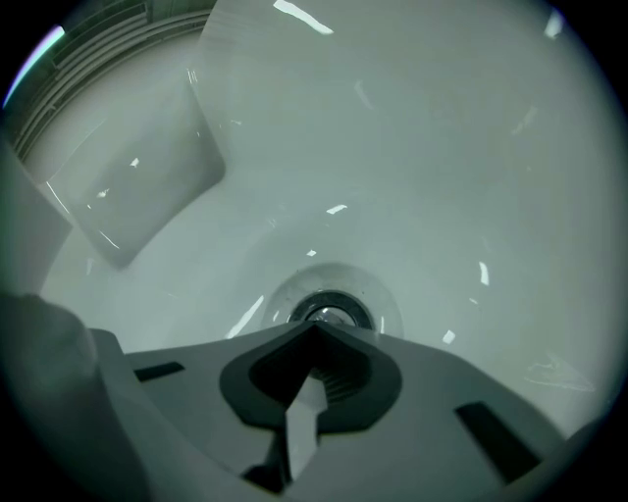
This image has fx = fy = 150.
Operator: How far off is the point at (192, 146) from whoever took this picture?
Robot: 12.5 inches
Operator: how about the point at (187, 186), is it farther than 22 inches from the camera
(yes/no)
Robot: no
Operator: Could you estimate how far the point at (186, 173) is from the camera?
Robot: 13.3 inches
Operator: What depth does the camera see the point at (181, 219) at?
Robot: 12.8 inches
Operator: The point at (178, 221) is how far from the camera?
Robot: 12.8 inches
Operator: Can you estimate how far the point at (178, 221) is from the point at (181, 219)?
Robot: 0.5 inches
